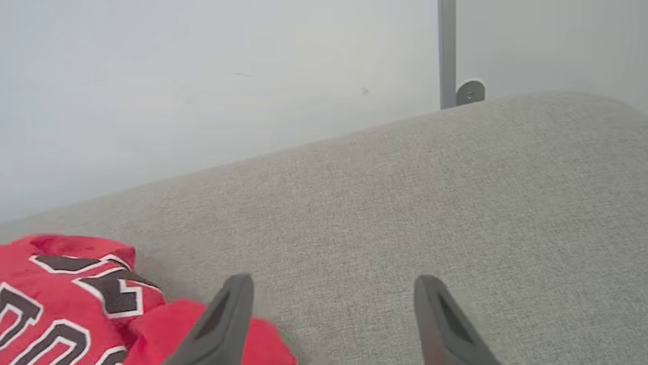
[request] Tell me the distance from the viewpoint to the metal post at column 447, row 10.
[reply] 19.9 inches
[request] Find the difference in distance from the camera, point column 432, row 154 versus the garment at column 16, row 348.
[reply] 6.1 inches
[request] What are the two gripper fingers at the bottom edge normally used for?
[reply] They are used to grasp and hold objects.
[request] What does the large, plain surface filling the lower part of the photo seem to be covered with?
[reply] Grey woven fabric
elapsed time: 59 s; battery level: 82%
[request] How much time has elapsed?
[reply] 59 s
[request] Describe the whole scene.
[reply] A crumpled red cloth item with black and white lettering lies at the lower left on a grey fabric surface. Two dark gripper fingers reach in from the bottom edge. Behind the surface is a pale, plain background with a narrow grey upright post.
